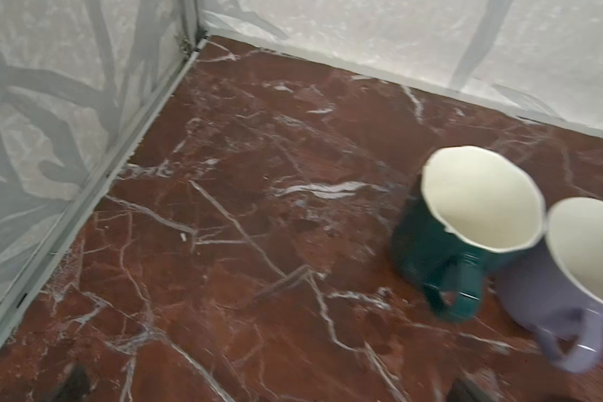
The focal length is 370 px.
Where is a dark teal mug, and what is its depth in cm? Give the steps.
Position in the image: (472, 215)
Edge pixels: (411, 282), (514, 165)
Apparent size = √((514 − 411)² + (282 − 165)²) = 156 px
Real size ≈ 11.7 cm
Distance from the camera = focal length × real size ÷ apparent size = 370 × 11.7 ÷ 156 = 27.8 cm
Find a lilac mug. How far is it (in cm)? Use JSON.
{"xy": [596, 277], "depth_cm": 30.9}
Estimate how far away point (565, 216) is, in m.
0.298
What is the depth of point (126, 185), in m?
0.389
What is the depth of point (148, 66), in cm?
50.3
